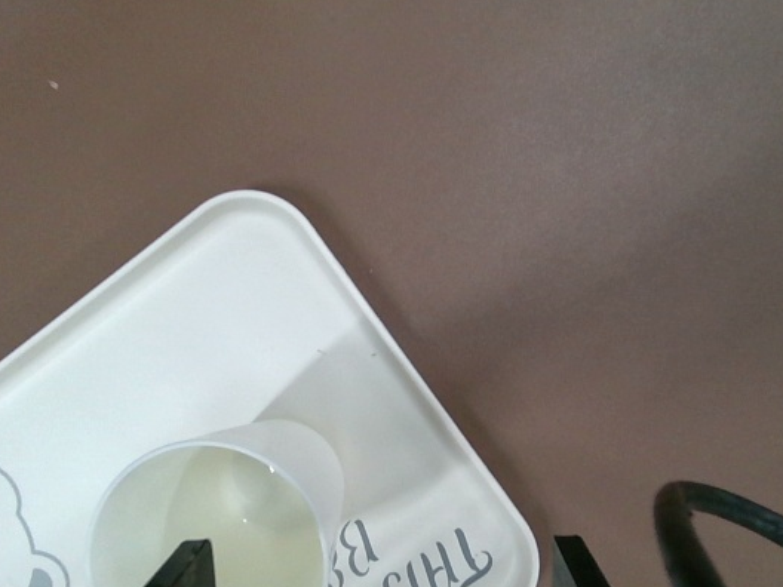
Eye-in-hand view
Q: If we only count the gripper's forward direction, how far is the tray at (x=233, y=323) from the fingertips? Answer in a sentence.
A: The forward distance from the fingertips along the gripper's pointing direction to the tray at (x=233, y=323) is 9.6 cm.
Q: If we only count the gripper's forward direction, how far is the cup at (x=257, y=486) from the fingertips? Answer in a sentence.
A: The forward distance from the fingertips along the gripper's pointing direction to the cup at (x=257, y=486) is 9.1 cm.
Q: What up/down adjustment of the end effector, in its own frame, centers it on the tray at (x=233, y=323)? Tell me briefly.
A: Shift 5.5 cm up.
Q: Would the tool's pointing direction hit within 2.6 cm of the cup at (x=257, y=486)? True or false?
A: False.
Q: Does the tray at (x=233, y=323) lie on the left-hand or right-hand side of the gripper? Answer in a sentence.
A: With the gripper as reference, the tray at (x=233, y=323) sits to the left.
